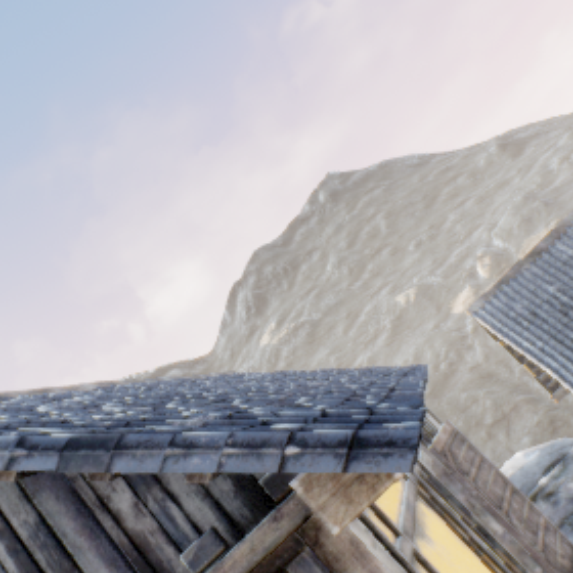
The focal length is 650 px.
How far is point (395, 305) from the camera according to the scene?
77.3m

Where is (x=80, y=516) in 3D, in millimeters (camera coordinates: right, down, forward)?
(-1089, 1194, 3314)

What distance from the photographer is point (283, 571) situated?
3.39 metres

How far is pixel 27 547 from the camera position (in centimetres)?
340

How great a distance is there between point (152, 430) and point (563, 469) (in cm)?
1467

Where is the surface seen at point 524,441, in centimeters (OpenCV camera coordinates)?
(1392, 925, 4217)

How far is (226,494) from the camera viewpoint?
3.22m

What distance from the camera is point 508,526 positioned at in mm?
7937

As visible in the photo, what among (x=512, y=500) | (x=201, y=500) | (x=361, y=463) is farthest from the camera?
(x=512, y=500)

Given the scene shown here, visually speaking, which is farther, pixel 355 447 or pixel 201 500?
pixel 201 500

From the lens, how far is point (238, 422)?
10.4 feet

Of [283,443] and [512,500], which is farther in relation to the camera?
[512,500]

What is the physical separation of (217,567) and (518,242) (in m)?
67.8

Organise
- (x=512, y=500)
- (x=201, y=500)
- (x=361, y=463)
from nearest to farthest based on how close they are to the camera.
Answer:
(x=361, y=463) < (x=201, y=500) < (x=512, y=500)

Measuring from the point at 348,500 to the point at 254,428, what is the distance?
1.68 ft

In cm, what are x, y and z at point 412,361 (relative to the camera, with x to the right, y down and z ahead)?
(1090, 673, 6221)

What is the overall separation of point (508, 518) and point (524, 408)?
38.9m

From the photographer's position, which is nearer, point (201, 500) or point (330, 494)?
point (330, 494)

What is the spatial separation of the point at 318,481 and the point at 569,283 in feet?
45.9

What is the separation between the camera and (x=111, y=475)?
8.84 feet

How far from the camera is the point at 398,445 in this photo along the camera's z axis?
2.45 m

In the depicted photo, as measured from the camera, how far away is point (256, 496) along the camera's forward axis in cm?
319

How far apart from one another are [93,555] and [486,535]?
4.53 meters
